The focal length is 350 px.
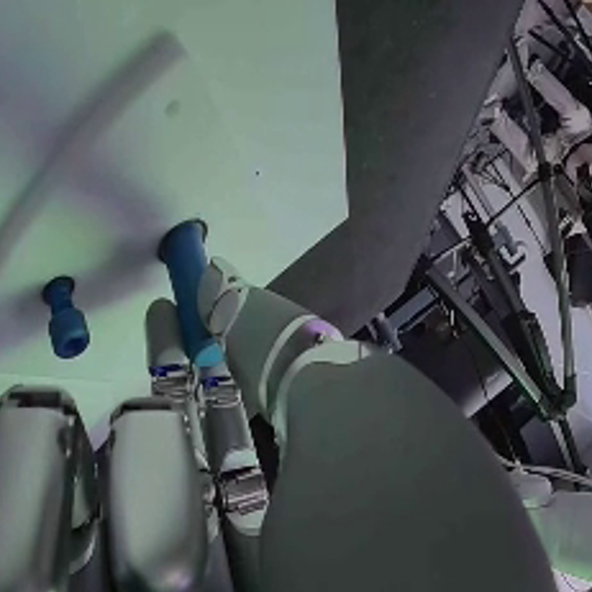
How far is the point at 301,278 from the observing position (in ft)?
0.899

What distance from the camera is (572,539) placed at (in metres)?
0.286

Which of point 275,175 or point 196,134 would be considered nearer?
point 196,134

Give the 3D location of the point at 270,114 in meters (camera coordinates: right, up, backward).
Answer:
(-0.009, 0.055, -0.127)

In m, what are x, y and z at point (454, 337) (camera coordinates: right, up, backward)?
(0.733, -0.124, -1.500)

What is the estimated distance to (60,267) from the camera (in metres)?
0.101

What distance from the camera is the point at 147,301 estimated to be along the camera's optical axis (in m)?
0.151

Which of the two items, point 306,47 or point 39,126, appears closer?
point 39,126

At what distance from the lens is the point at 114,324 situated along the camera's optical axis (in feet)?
0.472

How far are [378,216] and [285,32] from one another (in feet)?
0.627

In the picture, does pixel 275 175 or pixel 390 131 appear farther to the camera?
pixel 390 131

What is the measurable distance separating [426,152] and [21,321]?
0.831ft

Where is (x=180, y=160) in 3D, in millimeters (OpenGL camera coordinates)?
(-38, 38, -112)

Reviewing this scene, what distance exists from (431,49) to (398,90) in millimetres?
24

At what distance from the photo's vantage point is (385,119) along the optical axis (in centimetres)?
18.1

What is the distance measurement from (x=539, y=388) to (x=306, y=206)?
0.624 metres

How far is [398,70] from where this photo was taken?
0.511 feet

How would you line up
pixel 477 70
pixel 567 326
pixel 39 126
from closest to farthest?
pixel 39 126 < pixel 477 70 < pixel 567 326

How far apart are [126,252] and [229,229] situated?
0.051 m

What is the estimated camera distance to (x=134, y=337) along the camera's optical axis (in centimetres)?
16.4

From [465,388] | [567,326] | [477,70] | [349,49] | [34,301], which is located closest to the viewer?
[34,301]

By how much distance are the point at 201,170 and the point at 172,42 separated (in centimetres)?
4.2

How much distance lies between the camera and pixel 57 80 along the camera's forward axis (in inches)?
2.70
